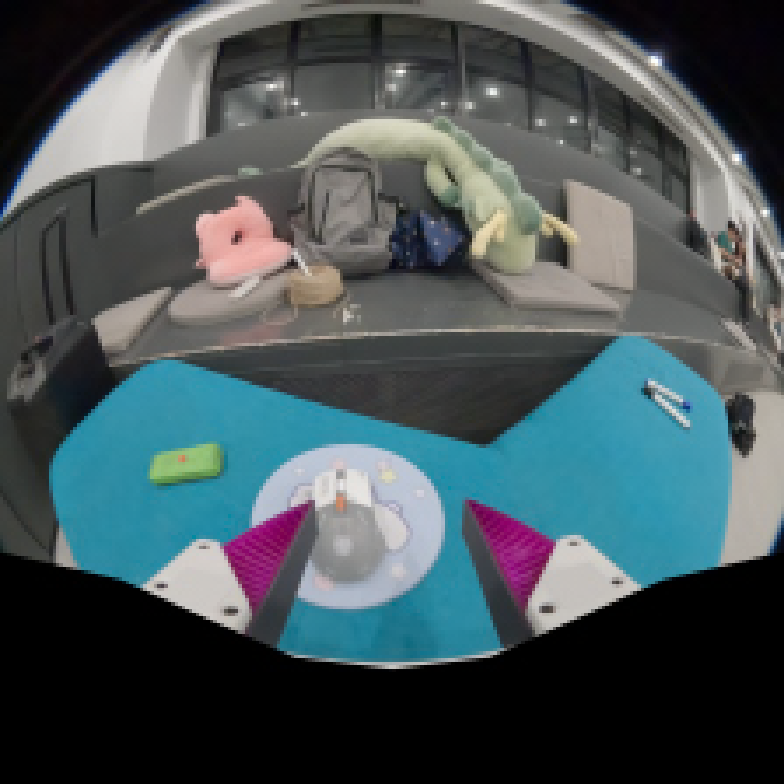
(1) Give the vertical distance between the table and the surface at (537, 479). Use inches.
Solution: Measured up from the table, the surface at (537, 479) is at 0.0 in.
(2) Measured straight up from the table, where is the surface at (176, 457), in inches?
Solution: Relative to the table, the height of the surface at (176, 457) is 0.9 in.
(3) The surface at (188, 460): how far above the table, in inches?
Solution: The surface at (188, 460) is 0.9 in above the table.
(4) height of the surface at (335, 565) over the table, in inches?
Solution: Relative to the table, the height of the surface at (335, 565) is 1.1 in.
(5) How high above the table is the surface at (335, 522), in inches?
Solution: Relative to the table, the height of the surface at (335, 522) is 1.8 in.
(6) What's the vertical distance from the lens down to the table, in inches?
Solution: The camera is 11.2 in above the table.
